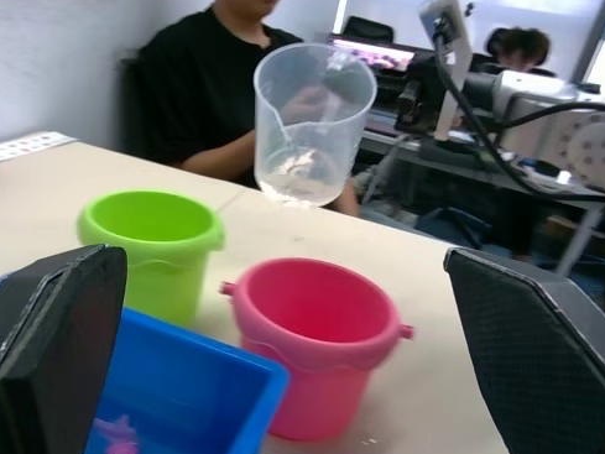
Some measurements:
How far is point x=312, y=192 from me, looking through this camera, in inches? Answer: Approximately 15 inches.
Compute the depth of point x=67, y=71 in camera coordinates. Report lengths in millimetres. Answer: 802 millimetres from the camera.
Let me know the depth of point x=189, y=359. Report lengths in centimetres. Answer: Roughly 26 centimetres.
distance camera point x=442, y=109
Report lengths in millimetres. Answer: 365 millimetres, roughly.
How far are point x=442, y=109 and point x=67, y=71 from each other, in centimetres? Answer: 69 centimetres or so.
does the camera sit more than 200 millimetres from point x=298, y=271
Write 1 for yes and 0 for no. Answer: 1
